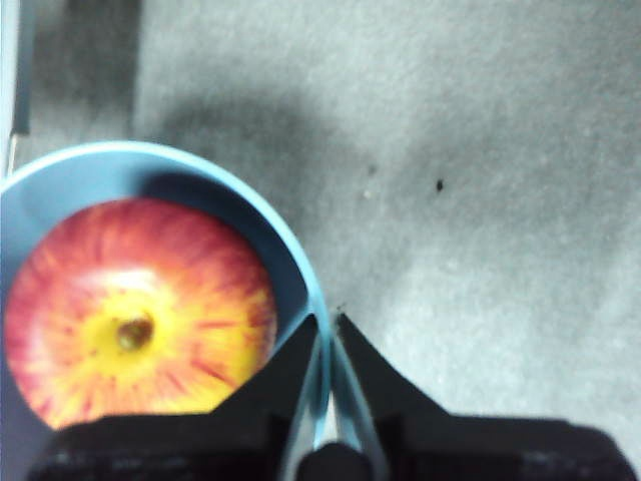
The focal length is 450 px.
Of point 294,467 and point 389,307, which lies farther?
point 389,307

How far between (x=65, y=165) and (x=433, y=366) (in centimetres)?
13.7

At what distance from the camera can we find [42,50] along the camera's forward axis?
181 mm

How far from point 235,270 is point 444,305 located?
0.08m

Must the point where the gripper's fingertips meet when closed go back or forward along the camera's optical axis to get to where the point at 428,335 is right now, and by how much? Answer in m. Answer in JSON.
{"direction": "forward", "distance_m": 0.033}

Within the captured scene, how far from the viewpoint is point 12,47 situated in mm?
134

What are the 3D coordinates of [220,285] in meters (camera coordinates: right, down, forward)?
(-0.030, 0.013, 0.125)

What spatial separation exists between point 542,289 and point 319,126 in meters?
0.10

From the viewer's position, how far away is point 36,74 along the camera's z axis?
18.4 cm

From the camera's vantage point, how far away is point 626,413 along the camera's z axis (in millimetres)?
156

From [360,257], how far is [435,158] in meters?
0.04

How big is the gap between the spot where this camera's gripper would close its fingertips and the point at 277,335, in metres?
0.02

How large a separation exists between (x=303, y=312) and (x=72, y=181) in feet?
0.25

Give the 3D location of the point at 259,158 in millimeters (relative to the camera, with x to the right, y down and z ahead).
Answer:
(-26, -30, 169)

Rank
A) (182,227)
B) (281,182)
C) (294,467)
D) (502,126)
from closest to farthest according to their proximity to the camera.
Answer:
(294,467) → (182,227) → (502,126) → (281,182)

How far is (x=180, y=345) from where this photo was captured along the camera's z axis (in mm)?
120

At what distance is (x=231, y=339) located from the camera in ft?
0.40

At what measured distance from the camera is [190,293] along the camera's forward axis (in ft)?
0.40

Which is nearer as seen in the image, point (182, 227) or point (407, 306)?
point (182, 227)

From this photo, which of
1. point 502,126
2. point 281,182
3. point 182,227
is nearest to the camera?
point 182,227

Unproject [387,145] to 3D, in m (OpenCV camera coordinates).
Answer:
(0.020, -0.033, 0.158)

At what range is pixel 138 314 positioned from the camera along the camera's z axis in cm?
12.2

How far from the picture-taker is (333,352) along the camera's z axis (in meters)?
0.11

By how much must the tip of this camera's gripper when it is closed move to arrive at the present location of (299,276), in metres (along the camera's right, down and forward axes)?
(-0.009, -0.014, 0.008)

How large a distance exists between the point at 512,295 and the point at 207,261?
0.339ft

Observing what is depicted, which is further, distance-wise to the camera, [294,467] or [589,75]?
[589,75]

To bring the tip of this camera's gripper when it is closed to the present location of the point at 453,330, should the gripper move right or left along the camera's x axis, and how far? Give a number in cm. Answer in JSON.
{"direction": "right", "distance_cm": 4.5}
